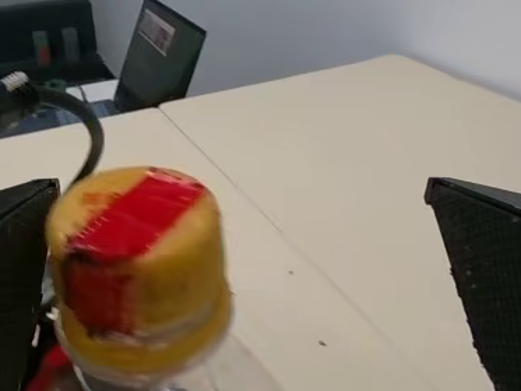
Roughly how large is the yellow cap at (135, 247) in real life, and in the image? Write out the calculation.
Actual size: about 3.5 cm
Opposite edges: (125, 168), (152, 373)
Apparent size = sqrt((152 - 125)^2 + (373 - 168)^2) = 207 px
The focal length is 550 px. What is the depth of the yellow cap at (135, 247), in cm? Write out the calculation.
Depth = focal length * actual size / apparent size = 550 * 3.5 / 207 = 9.3 cm
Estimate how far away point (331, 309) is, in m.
0.369
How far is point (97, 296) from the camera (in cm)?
8.4
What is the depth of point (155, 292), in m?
0.082
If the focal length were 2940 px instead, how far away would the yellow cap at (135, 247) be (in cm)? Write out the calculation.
Depth = focal length * actual size / apparent size = 2940 * 3.5 / 207 = 49.7 cm
